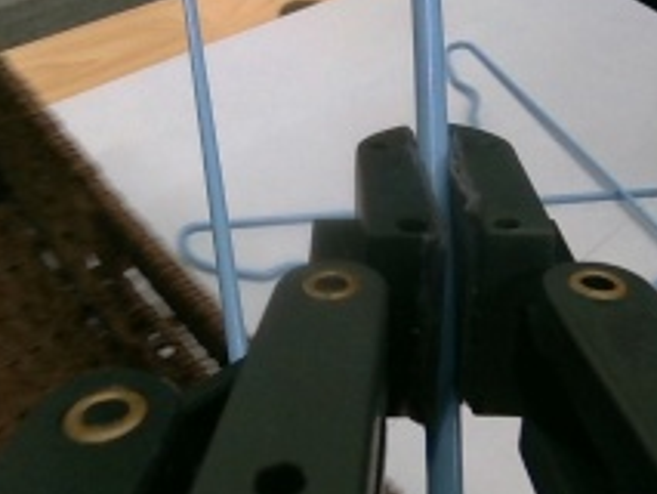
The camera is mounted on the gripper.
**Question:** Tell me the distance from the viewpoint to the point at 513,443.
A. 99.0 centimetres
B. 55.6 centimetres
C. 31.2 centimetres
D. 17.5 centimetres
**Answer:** C

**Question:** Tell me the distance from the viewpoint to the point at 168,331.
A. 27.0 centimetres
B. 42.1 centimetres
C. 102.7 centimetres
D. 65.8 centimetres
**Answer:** A

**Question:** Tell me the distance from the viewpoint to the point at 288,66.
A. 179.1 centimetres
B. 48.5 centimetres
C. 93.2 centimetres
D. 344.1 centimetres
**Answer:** B

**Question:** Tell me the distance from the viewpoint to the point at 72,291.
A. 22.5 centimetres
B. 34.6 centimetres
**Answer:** B

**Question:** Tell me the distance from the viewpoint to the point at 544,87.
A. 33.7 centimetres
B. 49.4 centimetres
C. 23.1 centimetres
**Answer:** B

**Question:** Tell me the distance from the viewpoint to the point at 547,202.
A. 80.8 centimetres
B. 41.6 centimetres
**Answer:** B

